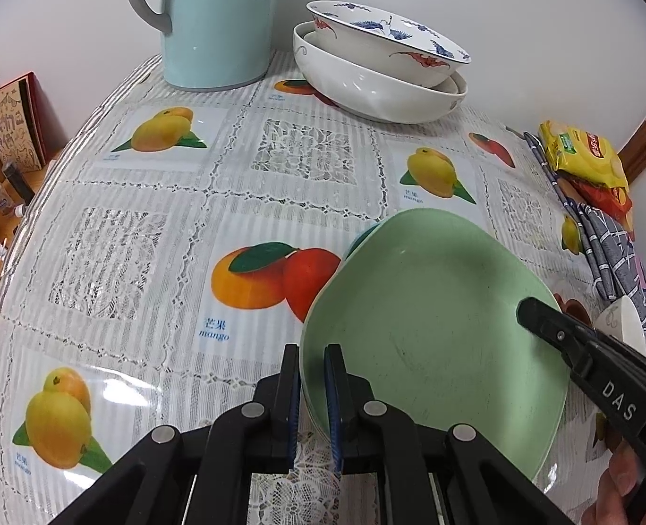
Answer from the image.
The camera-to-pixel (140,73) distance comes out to 258 mm.
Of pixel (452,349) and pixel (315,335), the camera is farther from pixel (452,349).
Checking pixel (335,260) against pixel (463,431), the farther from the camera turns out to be pixel (335,260).
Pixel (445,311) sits 161 mm from the camera.
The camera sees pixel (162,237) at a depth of 164 mm.
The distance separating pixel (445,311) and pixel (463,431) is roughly 105 mm.
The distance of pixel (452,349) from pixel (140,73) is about 438 mm.
